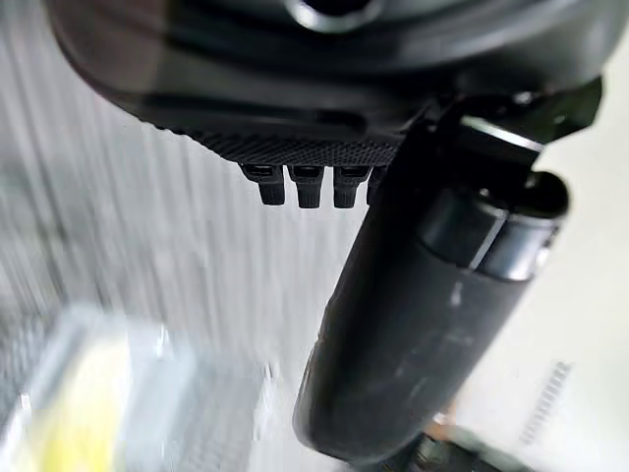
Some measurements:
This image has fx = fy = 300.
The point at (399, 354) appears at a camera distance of 6.7 cm.
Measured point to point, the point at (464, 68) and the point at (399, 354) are 5.8 cm apart.
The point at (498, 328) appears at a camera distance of 6.3 cm.
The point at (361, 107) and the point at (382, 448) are 8.9 cm apart.
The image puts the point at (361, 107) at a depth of 6.3 cm.
